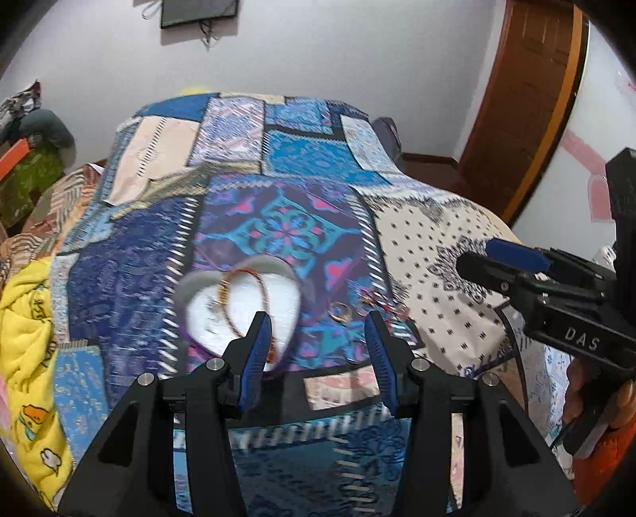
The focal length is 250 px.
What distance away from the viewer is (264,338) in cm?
10.1

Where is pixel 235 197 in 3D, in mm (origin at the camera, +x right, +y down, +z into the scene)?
(-100, -71, 276)

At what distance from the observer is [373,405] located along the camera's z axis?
6.15 inches

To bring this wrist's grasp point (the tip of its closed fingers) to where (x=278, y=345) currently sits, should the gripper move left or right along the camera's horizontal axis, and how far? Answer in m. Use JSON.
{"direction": "left", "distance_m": 0.026}

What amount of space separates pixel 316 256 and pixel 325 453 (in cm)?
17.8

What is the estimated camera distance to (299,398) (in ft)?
0.506

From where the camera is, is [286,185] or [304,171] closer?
[286,185]

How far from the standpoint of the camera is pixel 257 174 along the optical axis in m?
0.333

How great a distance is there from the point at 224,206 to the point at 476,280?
25.7 centimetres

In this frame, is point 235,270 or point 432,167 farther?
point 432,167

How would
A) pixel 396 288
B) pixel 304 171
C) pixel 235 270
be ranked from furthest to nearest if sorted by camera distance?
pixel 304 171
pixel 396 288
pixel 235 270

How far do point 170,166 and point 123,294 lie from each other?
36.9 centimetres

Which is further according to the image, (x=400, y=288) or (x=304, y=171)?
(x=304, y=171)

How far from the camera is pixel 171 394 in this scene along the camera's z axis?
60mm

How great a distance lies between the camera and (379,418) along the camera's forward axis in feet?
0.486

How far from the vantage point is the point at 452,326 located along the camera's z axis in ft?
0.716

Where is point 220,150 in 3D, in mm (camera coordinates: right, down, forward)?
(-221, -237, 477)

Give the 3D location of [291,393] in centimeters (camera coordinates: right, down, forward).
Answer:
(-2.0, 9.9, 15.6)

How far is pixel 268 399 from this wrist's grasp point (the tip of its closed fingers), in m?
0.077

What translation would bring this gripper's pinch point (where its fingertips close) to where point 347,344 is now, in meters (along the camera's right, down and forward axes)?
(0.024, 0.040, 0.067)

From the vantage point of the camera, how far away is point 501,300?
8.23 inches

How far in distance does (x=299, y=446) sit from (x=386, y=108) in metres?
1.790

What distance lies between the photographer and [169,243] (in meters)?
0.218

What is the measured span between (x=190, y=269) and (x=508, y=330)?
317 mm

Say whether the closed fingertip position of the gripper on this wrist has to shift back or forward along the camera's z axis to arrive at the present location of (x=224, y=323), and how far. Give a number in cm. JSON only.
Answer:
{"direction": "forward", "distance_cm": 3.2}

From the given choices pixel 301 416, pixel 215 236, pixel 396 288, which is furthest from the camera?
pixel 396 288

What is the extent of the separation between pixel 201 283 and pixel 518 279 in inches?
8.57
